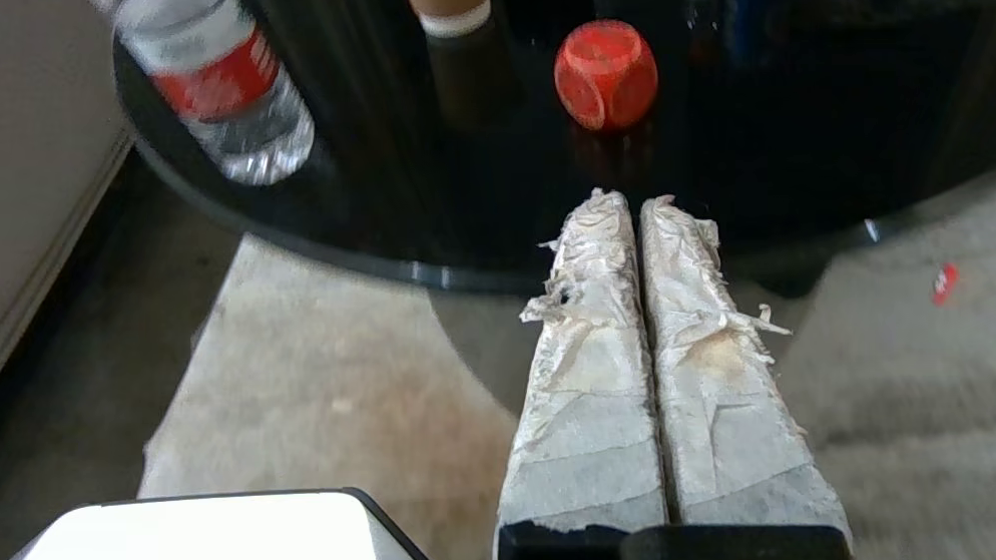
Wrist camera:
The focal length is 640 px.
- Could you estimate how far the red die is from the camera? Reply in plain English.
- Roughly 0.391 meters from the viewpoint.
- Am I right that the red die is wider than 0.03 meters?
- yep
